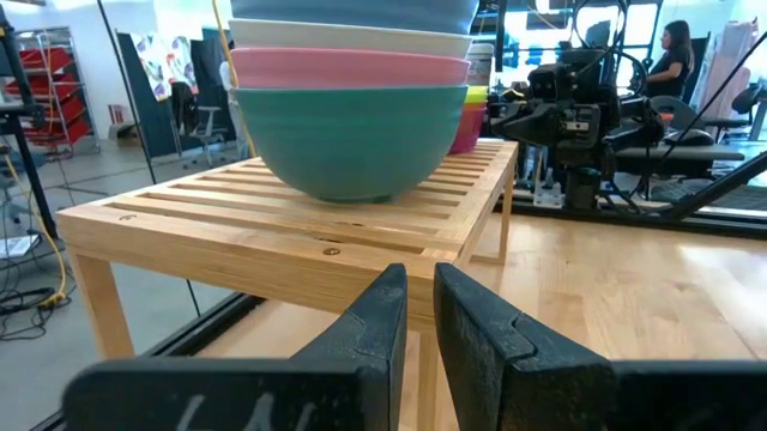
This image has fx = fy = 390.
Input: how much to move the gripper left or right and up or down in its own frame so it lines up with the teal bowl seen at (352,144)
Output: 2.8 centimetres left, 2.4 centimetres up
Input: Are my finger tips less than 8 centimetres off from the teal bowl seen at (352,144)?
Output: no
